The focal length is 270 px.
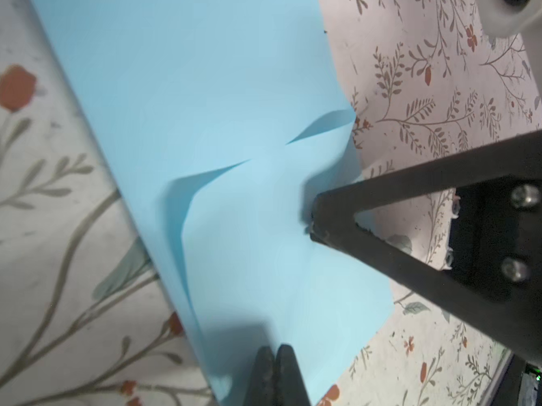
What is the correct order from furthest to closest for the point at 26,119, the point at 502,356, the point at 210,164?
the point at 502,356
the point at 210,164
the point at 26,119

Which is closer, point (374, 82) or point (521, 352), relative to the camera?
point (521, 352)

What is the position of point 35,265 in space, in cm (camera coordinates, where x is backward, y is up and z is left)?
(-6.3, -1.4, 5.4)

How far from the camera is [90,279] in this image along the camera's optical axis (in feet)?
0.228

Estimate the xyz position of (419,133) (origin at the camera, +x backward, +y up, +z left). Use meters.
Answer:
(-0.162, 0.039, -0.089)

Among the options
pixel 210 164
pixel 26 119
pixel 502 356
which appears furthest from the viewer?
pixel 502 356

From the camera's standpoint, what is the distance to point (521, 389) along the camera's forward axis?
0.235 meters

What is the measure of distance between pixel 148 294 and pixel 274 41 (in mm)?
90

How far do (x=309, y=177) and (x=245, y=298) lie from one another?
0.162ft

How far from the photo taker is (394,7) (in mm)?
146

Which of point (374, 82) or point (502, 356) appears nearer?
point (374, 82)

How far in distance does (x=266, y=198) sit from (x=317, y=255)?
0.034m

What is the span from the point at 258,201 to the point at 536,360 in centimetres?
9.5

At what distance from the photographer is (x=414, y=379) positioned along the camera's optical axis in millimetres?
159

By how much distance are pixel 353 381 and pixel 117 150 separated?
0.437ft

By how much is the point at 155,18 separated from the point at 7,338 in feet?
0.272

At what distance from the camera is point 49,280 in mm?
65

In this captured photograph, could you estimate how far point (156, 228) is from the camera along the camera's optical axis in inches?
3.04

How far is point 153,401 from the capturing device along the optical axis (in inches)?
3.06

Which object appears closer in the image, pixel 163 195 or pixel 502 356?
pixel 163 195

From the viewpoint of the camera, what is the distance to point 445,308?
88 millimetres

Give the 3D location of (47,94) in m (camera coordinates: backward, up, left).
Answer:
(-0.065, 0.024, 0.052)

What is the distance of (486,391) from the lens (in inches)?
8.87
